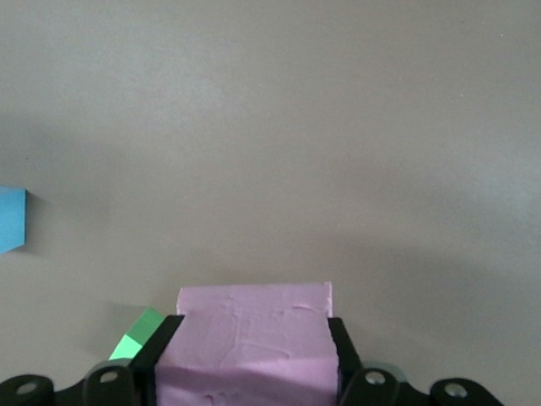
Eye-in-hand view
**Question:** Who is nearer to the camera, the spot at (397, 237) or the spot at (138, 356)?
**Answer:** spot at (138, 356)

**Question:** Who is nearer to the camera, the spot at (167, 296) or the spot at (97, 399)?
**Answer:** spot at (97, 399)

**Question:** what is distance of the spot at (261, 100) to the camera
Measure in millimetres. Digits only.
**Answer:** 414

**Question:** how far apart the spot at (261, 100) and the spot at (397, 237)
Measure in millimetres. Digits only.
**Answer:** 189

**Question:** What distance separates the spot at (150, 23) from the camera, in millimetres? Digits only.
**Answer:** 409

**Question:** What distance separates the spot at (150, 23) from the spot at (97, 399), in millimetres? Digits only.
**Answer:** 381

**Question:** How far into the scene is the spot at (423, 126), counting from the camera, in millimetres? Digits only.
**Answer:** 408

